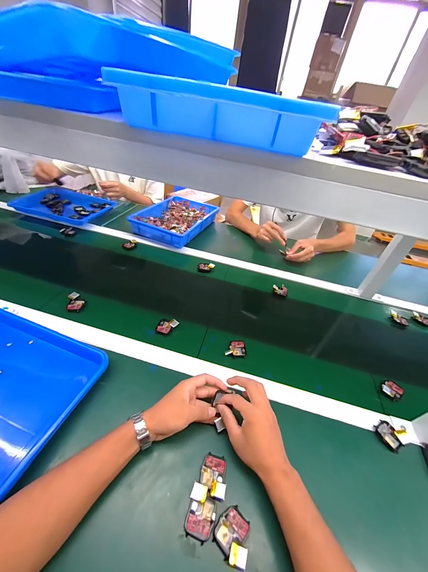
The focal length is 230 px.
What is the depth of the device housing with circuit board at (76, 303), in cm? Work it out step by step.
Edge pixels: (76, 292), (76, 312)
Actual span ≈ 5.2 cm
Apparent span = 312 − 292 = 20 px
Depth = focal length × actual span ÷ apparent span = 230 × 5.2 ÷ 20 = 59.8 cm
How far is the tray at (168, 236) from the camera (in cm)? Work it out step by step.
Edge pixels: (127, 220), (218, 208)
Actual span ≈ 39.9 cm
Apparent span = √((218 − 127)² + (220 − 208)²) = 92 px
Depth = focal length × actual span ÷ apparent span = 230 × 39.9 ÷ 92 = 99.8 cm
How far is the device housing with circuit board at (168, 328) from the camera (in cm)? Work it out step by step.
Edge pixels: (156, 326), (177, 326)
Actual span ≈ 5.4 cm
Apparent span = 177 − 156 = 21 px
Depth = focal length × actual span ÷ apparent span = 230 × 5.4 ÷ 21 = 59.1 cm
